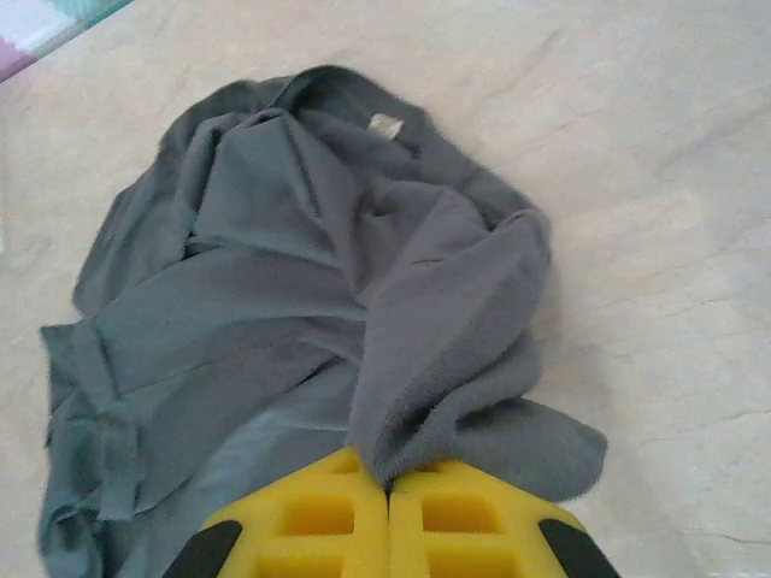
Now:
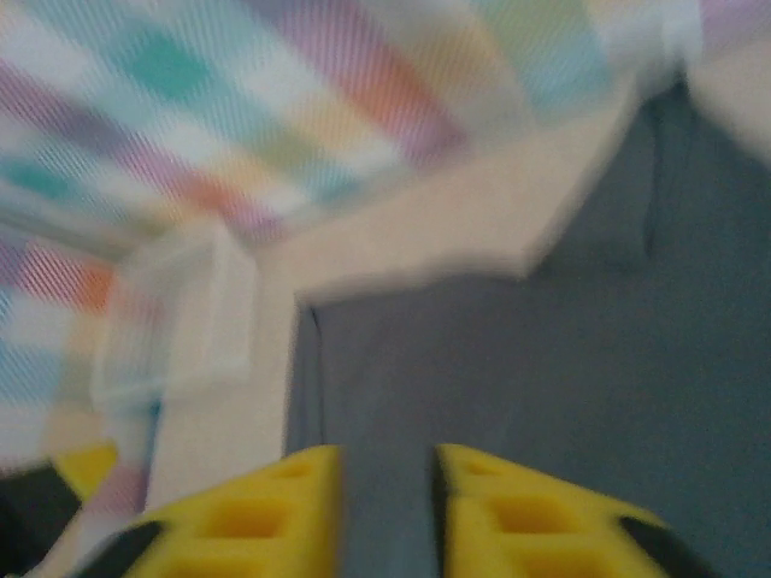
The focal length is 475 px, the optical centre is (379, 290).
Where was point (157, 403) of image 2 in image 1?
out of view
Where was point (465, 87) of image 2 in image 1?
out of view
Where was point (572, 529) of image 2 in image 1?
on the gripper
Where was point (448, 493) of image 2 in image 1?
on the gripper
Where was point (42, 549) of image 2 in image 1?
out of view
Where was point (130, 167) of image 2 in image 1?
out of view
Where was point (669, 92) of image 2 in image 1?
out of view
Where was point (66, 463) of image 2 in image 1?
out of view
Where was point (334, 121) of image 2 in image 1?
out of view
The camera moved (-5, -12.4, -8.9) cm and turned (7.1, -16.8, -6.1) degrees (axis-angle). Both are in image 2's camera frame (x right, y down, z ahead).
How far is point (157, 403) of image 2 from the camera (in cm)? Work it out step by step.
Match in image 1: out of view, so can't triangulate
Depth by eye ≈ 90.3 cm
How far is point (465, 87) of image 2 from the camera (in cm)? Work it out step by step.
Match in image 1: out of view, so can't triangulate
Depth by eye ≈ 54.0 cm
